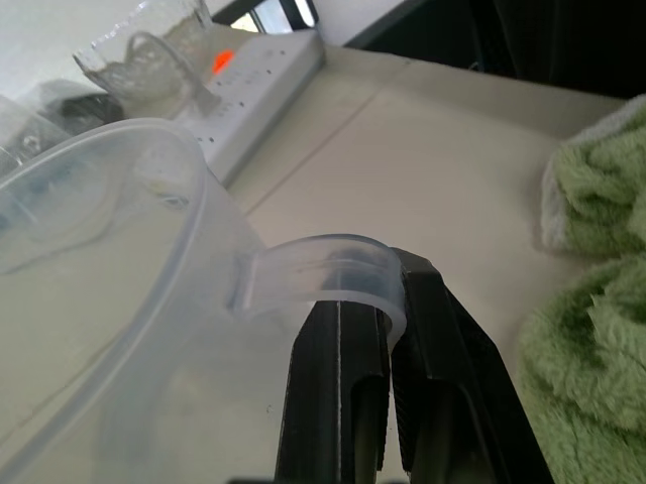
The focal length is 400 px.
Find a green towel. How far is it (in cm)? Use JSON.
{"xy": [593, 214], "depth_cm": 16.4}
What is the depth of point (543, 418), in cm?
12.5
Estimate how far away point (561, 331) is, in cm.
13.6
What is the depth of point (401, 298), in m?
0.070
